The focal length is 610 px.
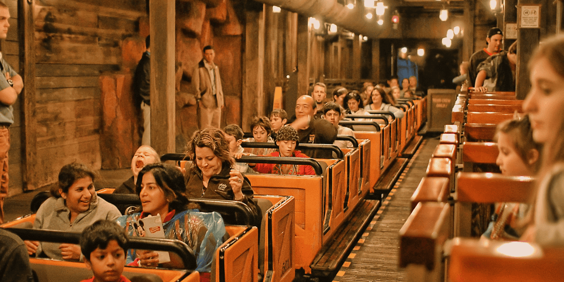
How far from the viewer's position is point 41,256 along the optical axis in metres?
3.24

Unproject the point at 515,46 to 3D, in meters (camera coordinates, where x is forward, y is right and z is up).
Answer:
(7.62, 2.91, 1.17)

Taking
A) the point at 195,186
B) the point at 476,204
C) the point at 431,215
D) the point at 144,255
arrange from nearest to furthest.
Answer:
1. the point at 431,215
2. the point at 476,204
3. the point at 144,255
4. the point at 195,186

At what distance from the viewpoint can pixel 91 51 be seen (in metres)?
8.03

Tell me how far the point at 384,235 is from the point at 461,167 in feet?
9.25

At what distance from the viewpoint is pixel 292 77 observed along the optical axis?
1309 centimetres

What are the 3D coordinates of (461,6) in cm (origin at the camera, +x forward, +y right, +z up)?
(2270, 666, 497)

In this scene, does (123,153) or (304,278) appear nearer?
(304,278)

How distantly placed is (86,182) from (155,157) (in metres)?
0.78

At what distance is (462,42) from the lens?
25.1 m

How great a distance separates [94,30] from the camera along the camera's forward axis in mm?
8078

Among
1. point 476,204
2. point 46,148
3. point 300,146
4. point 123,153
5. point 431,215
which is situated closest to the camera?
point 431,215

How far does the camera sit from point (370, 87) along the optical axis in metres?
12.6

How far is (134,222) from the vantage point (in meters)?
2.91

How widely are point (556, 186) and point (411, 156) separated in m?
10.5

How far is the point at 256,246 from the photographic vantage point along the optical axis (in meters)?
3.23

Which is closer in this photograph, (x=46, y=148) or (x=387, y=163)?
(x=46, y=148)

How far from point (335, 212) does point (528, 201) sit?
3.77 metres

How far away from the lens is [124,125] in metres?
8.58

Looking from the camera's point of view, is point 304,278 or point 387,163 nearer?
point 304,278

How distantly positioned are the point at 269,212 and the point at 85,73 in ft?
17.1

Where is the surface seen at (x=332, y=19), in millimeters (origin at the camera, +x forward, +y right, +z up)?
(13844, 1142, 2735)

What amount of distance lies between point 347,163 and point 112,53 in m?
4.37
